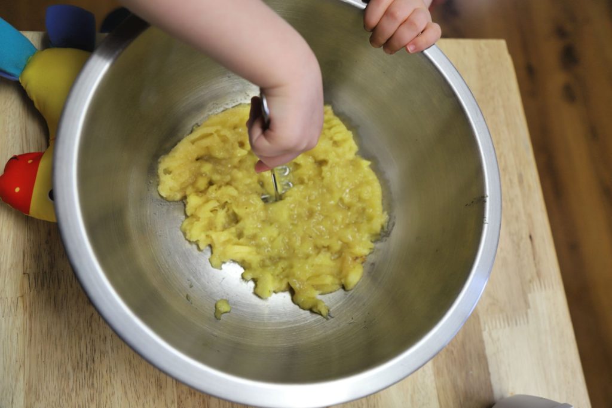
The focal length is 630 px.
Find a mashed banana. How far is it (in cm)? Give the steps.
Location: (284, 226)
Edge pixels: (159, 160), (371, 248)
Span in pixels = sqrt((371 - 159)^2 + (248 - 160)^2) = 230 px
Real span: about 17.0 cm
Distance from the camera = focal length * real span / span in pixels = 630 * 17.0 / 230 = 46.6 cm
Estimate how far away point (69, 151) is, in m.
0.356
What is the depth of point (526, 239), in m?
0.486
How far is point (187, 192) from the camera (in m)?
0.463
